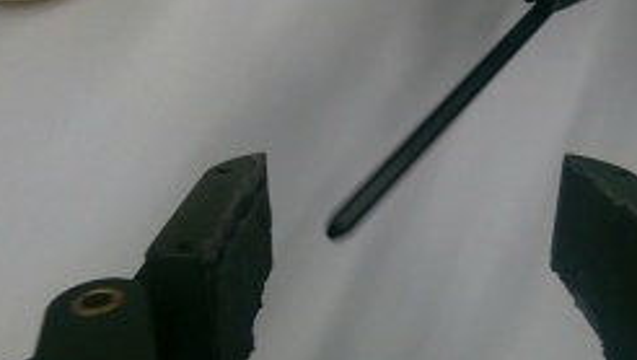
<question>What's the distance from my viewpoint to pixel (14, 275) (cm)? Just the number.</question>
<answer>21.1</answer>
<question>How far from pixel (589, 94) is pixel (42, 301) (cm)? Just the number.</question>
<answer>22.2</answer>
<question>Can you tell me whether pixel (589, 94) or pixel (234, 252) is closer to the camera?</question>
<answer>pixel (234, 252)</answer>
